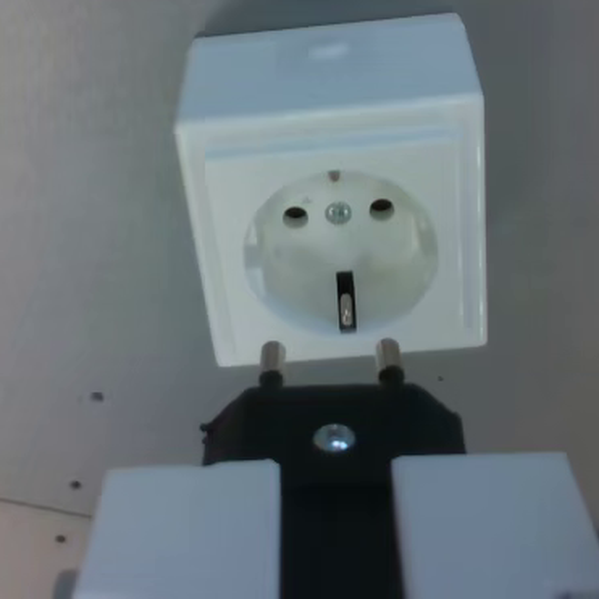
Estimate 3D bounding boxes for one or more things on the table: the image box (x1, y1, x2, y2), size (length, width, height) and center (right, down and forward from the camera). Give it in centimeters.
1. white power socket: [176, 15, 486, 365], [5.9, 5.9, 5.1], [0.9, -2.7, 21.8] cm

